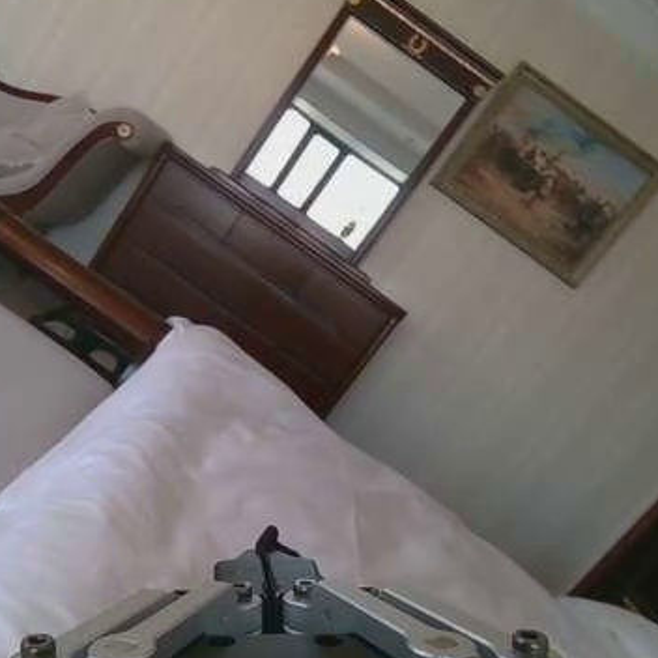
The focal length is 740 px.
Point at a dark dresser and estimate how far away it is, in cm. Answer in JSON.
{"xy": [199, 247], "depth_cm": 292.1}
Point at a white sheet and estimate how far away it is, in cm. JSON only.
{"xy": [202, 453], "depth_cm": 91.5}
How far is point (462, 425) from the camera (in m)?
3.461
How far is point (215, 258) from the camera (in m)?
2.925
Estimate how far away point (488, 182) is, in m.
3.206
